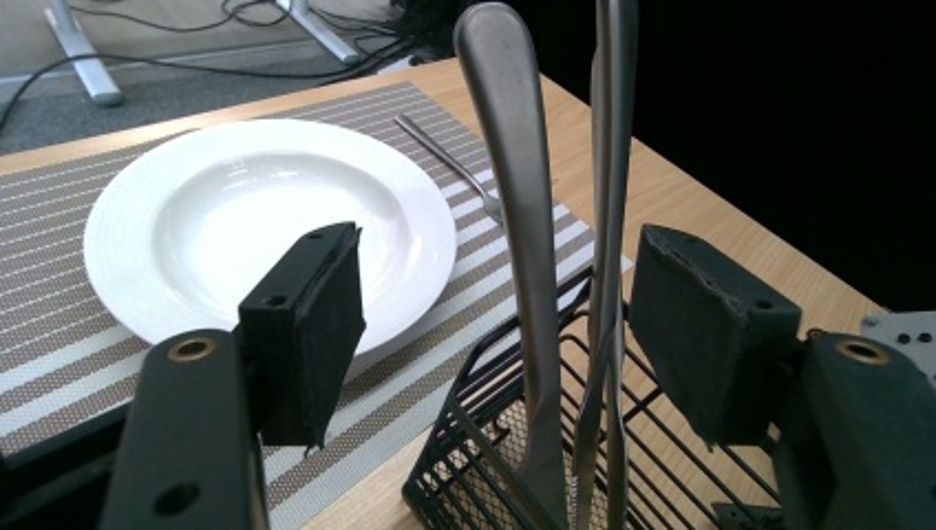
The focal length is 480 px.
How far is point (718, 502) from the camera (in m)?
0.25
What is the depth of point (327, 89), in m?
0.47
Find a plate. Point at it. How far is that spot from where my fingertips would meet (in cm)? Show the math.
Where the fingertips would meet: at (489, 244), depth ~ 10.8 cm
Plate: at (263, 217), depth ~ 32.9 cm
Ahead = object depth - fingertip depth = 32.9 - 10.8 = 22.1 cm
Right of the fingertips ~ -14.5 cm
Down from the fingertips ~ -2.8 cm
Distance = sqrt(ahead**2 + right**2 + down**2) = sqrt(22.1**2 + (-14.5)**2 + (-2.8)**2) = 26.6 cm
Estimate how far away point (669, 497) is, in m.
0.27
